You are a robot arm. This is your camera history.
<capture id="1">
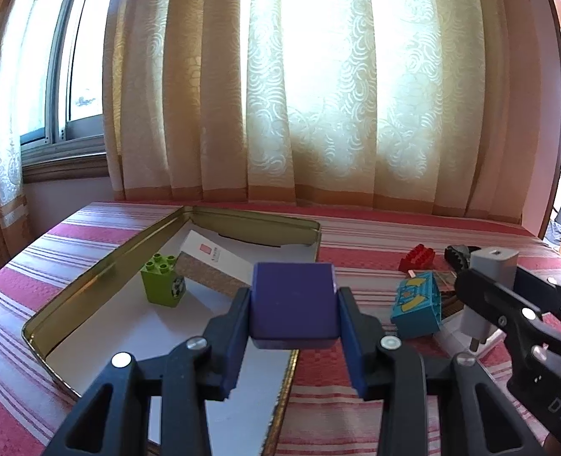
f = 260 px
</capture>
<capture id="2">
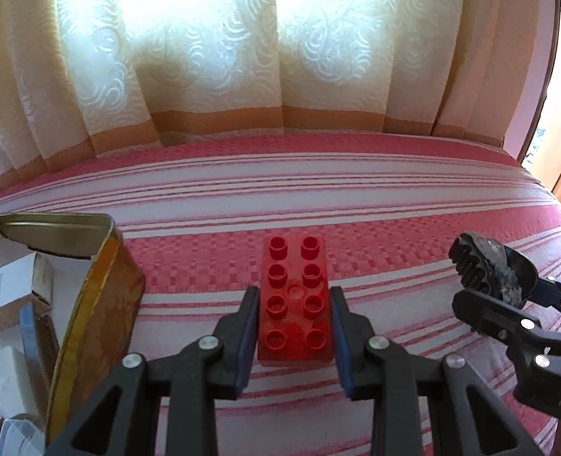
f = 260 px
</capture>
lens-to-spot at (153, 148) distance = 292mm
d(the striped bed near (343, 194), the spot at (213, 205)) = 119mm
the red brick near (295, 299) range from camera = 107mm
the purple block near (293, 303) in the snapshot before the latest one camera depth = 108mm
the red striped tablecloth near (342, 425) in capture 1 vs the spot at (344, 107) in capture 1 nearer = the red striped tablecloth near (342, 425) in capture 1
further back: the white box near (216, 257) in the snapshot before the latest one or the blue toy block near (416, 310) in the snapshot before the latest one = the white box
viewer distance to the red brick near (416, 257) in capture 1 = 317mm
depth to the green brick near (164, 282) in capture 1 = 215mm
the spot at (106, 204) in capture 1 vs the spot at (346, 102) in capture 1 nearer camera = the spot at (346, 102) in capture 1
